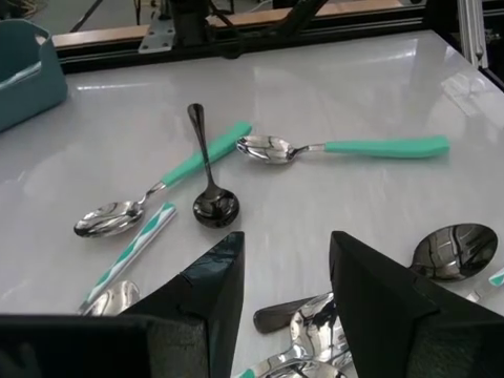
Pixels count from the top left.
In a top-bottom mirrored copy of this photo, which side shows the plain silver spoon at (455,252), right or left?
right
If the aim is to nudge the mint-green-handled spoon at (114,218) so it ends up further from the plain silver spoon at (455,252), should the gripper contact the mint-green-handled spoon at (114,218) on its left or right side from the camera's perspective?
right
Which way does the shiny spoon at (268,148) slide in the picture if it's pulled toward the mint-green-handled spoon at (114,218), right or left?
left
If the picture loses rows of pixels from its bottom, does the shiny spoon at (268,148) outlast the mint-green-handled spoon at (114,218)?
yes
